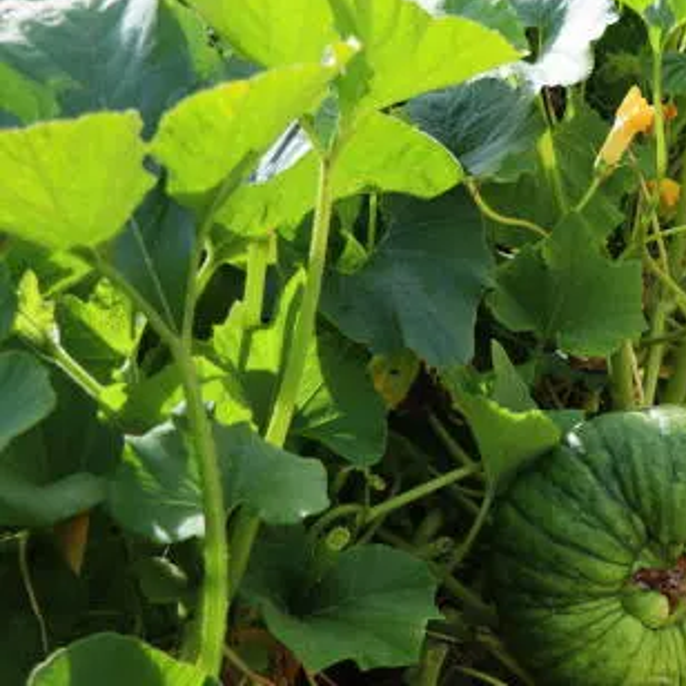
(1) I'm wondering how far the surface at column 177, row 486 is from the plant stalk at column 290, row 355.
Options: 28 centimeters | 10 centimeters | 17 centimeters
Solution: 17 centimeters
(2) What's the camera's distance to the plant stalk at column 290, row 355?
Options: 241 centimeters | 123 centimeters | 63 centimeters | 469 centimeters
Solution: 241 centimeters
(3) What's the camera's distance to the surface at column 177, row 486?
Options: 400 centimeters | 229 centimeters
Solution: 229 centimeters
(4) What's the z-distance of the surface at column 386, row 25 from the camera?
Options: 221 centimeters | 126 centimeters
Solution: 221 centimeters
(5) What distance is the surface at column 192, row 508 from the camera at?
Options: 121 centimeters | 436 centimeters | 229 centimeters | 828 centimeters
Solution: 229 centimeters
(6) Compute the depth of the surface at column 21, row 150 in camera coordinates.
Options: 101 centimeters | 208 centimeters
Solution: 208 centimeters
